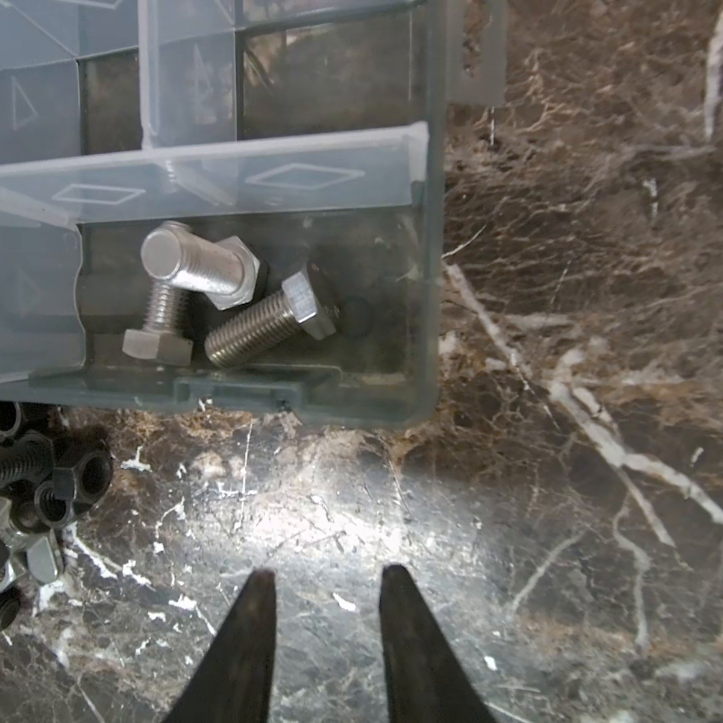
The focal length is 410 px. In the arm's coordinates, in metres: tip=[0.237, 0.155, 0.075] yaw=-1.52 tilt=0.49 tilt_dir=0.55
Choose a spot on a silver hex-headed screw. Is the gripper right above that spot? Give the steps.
Silver hex-headed screw: pixel (219, 269)
Going straight down, the gripper lands at: (367, 490)
Offset right in the image ≈ -0.043 m
Offset up in the image ≈ 0.076 m
Image right, in the arm's axes = (cos(yaw), sin(yaw)) = (cos(-1.52), sin(-1.52)) = (0.051, -0.999)
Image up, in the arm's axes = (-sin(yaw), cos(yaw)) = (0.999, 0.051)
Move = offset right × image right + offset up × image up = -0.043 × (0.051, -0.999) + 0.076 × (0.999, 0.051) = (0.074, 0.047) m
New position = tip + move = (0.237, 0.155) + (0.074, 0.047) = (0.311, 0.202) m
Distance to move = √(0.074² + 0.047²) = 0.088 m
Lined up (within 0.02 m)? 0.088 ≥ 0.02, so no
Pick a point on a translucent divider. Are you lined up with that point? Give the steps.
Translucent divider: pixel (10, 327)
Going straight down, the gripper lands at: (367, 490)
Offset right in the image ≈ -0.122 m
Offset up in the image ≈ 0.060 m
Image right, in the arm's axes = (cos(yaw), sin(yaw)) = (cos(-1.52), sin(-1.52)) = (0.051, -0.999)
Image up, in the arm's axes = (-sin(yaw), cos(yaw)) = (0.999, 0.051)
Move = offset right × image right + offset up × image up = -0.122 × (0.051, -0.999) + 0.060 × (0.999, 0.051) = (0.054, 0.125) m
New position = tip + move = (0.237, 0.155) + (0.054, 0.125) = (0.291, 0.280) m
Distance to move = √(0.054² + 0.125²) = 0.136 m
Lined up (within 0.02 m)? 0.136 ≥ 0.02, so no
